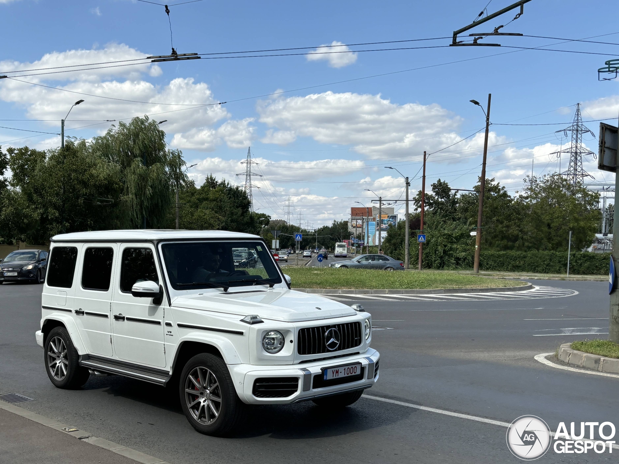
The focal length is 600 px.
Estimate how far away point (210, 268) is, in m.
6.27
